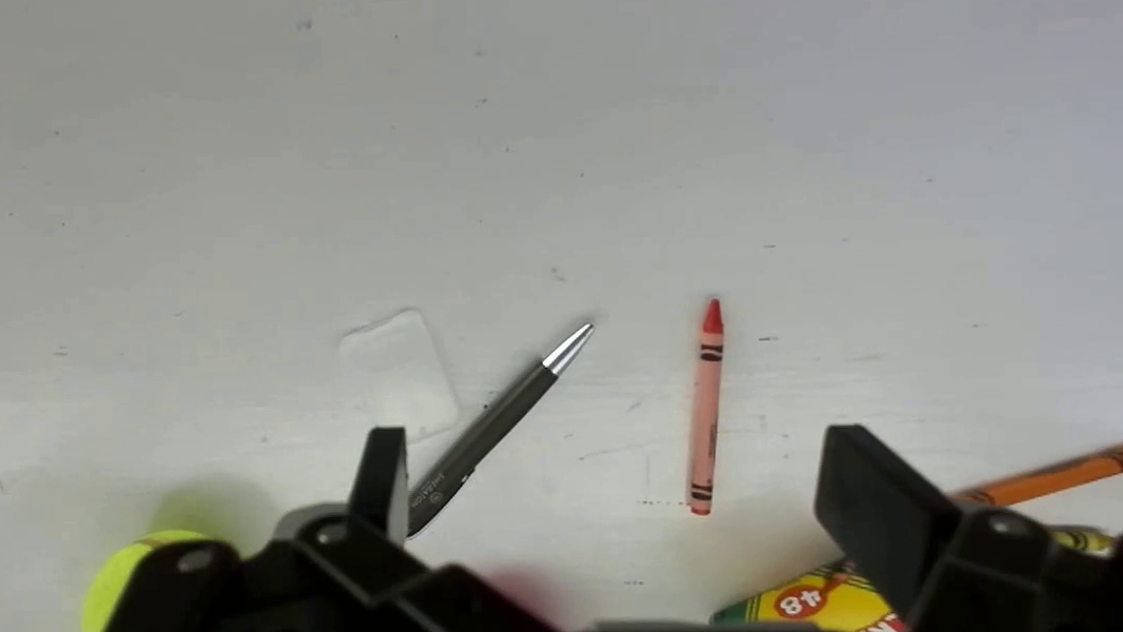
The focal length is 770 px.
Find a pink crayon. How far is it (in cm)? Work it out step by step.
Position in the image: (712, 329)
Edges: (698, 514), (713, 299)
Span in pixels = √((713 - 698)² + (514 - 299)²) = 216 px
Actual span ≈ 9.1 cm
Distance = focal length · actual span / span in pixels = 770 · 9.1 / 216 = 32.4 cm
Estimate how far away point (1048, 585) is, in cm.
10.1
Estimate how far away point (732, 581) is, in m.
0.34
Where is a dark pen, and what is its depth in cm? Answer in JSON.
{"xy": [436, 490], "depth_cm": 32.2}
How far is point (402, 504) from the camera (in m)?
0.14
